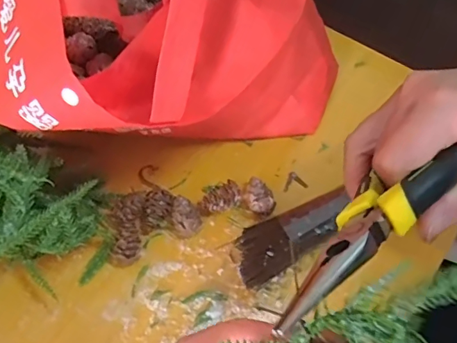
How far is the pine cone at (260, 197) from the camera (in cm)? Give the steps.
Endpoints: (258, 178), (258, 217)
Actual span: about 3.3 cm
Span in the image = 217 - 178 = 39 px
Focal length: about 470 px
Distance from the camera = focal length * actual span / span in the image = 470 * 3.3 / 39 = 39.8 cm
